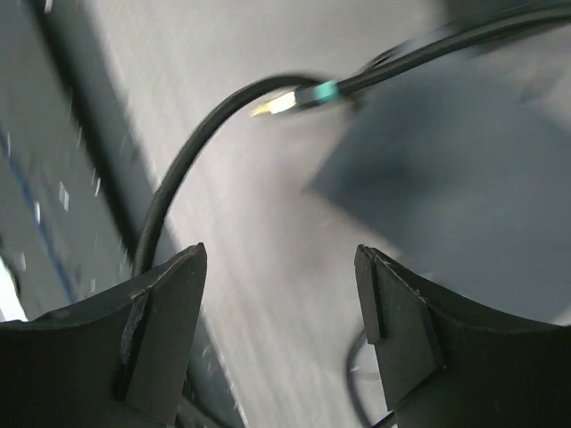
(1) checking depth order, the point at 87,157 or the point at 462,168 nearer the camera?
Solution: the point at 462,168
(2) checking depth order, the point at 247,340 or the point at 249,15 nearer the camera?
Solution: the point at 249,15
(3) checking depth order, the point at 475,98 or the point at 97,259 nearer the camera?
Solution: the point at 475,98
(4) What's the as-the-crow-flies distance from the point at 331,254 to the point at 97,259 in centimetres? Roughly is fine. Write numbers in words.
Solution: eighteen centimetres
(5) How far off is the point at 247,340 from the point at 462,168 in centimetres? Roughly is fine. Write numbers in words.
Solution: nineteen centimetres
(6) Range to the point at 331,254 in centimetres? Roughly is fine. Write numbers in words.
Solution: twenty-four centimetres
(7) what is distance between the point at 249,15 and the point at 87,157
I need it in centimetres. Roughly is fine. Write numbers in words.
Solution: fifteen centimetres
